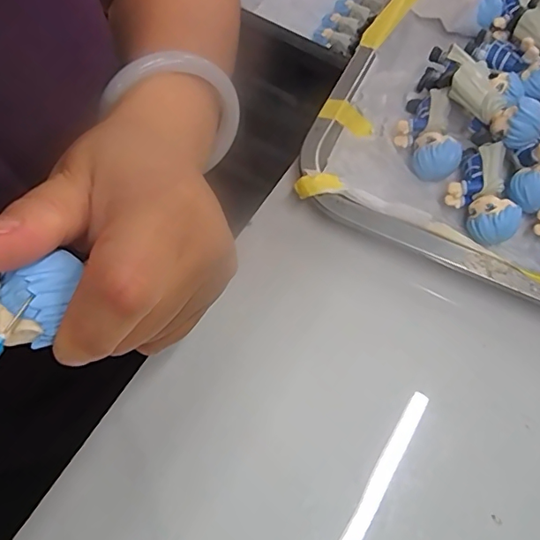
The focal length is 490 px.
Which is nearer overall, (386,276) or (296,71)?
(386,276)

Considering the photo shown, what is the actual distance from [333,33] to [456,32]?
353 millimetres

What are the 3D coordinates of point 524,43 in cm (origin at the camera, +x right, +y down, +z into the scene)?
(15.8, -14.0, 29.5)

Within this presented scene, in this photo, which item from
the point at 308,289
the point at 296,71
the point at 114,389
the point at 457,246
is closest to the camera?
the point at 457,246

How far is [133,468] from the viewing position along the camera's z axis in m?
0.248

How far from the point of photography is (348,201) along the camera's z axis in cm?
27.0

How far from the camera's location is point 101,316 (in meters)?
0.122

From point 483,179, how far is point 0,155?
0.232 m

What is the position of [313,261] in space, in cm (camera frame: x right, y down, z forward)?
(2.5, -0.5, 28.5)

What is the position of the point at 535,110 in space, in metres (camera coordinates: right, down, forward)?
(0.143, -0.086, 0.259)

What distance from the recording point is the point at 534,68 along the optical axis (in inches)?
11.69

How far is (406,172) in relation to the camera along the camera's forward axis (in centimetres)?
29.4

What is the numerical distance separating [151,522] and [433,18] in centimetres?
35.5

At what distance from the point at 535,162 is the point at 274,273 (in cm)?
15.9

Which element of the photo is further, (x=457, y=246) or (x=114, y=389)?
(x=114, y=389)

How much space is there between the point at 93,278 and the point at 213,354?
0.163 metres

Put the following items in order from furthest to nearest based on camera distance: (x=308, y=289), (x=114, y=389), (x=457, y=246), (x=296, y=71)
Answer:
(x=296, y=71) > (x=114, y=389) > (x=308, y=289) > (x=457, y=246)

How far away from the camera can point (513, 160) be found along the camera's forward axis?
0.933 ft

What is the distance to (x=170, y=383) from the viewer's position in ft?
0.879

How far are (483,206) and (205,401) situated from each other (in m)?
0.183

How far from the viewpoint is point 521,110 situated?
25.8 centimetres

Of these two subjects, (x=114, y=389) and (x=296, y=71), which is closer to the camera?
(x=114, y=389)

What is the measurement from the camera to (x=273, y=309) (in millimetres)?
282
